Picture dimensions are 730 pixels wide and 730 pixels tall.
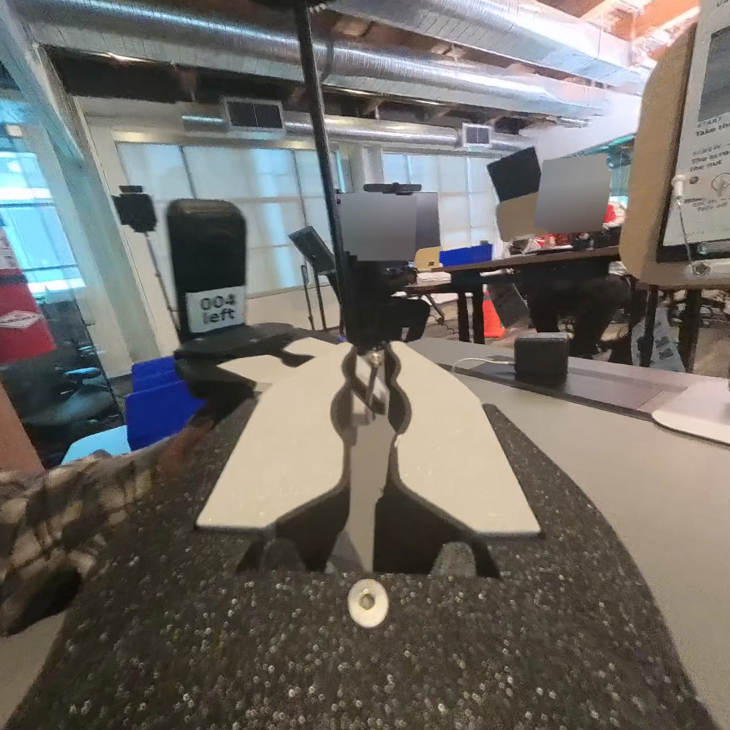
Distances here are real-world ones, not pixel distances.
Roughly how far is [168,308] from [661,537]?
5.008 meters

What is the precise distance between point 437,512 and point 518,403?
16.82 inches

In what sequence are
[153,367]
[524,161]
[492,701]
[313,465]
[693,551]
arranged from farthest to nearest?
[524,161] → [153,367] → [693,551] → [313,465] → [492,701]

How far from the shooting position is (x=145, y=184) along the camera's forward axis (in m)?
4.301

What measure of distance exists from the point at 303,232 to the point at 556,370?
68.94 inches

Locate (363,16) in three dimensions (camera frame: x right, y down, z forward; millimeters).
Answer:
(-2, -2719, 2683)

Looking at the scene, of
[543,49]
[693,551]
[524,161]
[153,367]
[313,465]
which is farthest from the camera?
[543,49]

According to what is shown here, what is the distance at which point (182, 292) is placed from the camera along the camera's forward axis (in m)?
0.213

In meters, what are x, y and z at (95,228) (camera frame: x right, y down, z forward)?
(-2.961, -1.497, 3.788)

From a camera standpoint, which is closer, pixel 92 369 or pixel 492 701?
pixel 492 701

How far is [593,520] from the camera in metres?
0.064

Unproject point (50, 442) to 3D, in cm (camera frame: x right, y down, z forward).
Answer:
(-172.9, 43.3, 186.9)

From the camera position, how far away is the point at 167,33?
2.559m

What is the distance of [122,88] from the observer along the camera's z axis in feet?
11.685

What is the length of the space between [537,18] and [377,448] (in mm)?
4664

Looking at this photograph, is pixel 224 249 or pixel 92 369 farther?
pixel 92 369

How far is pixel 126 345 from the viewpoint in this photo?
4070mm

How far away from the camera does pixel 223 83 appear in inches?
147.43

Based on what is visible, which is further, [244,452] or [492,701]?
[244,452]

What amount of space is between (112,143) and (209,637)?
219.53 inches

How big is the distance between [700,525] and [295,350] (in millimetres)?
299

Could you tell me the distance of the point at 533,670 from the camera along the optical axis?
0.042 metres

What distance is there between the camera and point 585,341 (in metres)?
2.240
